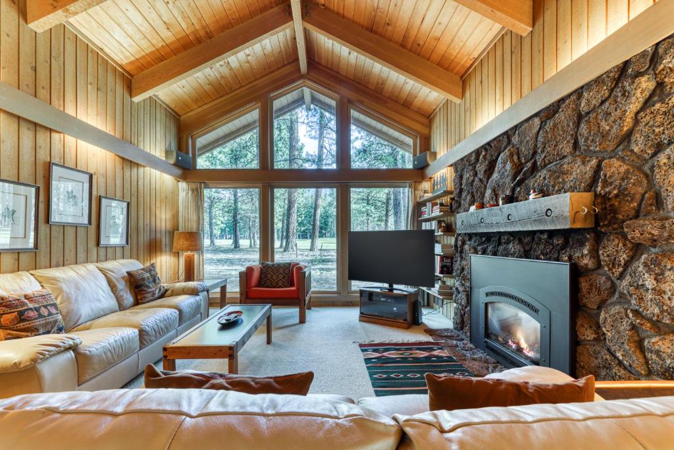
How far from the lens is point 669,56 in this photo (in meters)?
1.50

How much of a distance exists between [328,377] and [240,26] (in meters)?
4.23

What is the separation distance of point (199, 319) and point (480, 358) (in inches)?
122

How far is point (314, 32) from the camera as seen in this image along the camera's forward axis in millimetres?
4340

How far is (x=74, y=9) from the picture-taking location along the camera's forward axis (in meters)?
2.50

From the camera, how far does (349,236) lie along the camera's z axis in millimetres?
4434

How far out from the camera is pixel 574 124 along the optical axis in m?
2.10

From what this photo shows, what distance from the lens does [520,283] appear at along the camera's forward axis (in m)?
2.46

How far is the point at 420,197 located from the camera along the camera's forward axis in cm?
512

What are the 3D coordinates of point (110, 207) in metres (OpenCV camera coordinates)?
(-2.62, -0.21, 3.48)

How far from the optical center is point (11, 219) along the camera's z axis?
7.86ft

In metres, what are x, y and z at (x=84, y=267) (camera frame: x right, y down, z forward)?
(-2.46, 0.41, 2.93)

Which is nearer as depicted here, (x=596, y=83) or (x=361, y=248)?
(x=596, y=83)

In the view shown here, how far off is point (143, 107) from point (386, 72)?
3.49 m

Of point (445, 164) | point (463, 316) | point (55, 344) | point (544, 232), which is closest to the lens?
point (55, 344)

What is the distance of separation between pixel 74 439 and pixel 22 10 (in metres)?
3.56

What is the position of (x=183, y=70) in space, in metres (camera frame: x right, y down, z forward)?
(-1.93, -1.94, 3.79)

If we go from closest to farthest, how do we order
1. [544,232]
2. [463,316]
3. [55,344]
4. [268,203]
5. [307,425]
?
[307,425], [55,344], [544,232], [463,316], [268,203]

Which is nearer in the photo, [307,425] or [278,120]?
[307,425]

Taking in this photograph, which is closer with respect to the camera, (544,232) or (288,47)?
(544,232)

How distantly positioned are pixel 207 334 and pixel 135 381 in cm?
76

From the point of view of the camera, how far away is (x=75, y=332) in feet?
7.59

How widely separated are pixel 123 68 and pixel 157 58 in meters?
0.41
